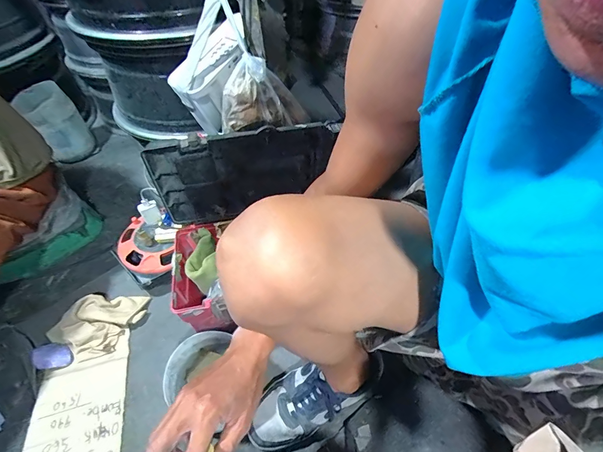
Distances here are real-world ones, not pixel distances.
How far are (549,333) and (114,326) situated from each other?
2.534 ft

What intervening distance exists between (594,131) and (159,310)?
0.797 meters

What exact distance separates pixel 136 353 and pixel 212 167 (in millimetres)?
432

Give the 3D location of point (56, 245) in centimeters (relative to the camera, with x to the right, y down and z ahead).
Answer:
(-62.0, 4.8, 82.4)

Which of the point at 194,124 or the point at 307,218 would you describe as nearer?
the point at 307,218

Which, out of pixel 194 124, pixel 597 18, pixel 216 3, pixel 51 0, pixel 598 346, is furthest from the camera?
pixel 51 0

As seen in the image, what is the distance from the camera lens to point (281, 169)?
649 mm

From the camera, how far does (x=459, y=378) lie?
485 millimetres

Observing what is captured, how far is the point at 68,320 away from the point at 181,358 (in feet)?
0.949

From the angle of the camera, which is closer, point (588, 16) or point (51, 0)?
point (588, 16)

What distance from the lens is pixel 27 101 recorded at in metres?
0.963

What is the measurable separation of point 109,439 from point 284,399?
0.328 meters

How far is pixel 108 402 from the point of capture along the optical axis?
2.064ft

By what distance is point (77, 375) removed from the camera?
0.664 metres

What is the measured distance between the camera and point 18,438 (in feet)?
2.004

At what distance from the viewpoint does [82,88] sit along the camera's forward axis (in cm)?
137.6

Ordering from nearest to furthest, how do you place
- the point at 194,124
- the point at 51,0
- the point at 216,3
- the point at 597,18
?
the point at 597,18 → the point at 216,3 → the point at 194,124 → the point at 51,0

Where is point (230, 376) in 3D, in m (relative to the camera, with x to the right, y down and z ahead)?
(-0.079, 0.168, 0.363)

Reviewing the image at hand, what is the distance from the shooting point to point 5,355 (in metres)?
0.713

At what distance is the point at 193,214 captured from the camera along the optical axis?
2.335ft

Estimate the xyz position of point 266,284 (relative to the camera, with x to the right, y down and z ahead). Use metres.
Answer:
(-0.023, 0.039, 0.216)

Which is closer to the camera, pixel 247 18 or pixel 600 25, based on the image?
pixel 600 25

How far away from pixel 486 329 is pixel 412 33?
9.12 inches
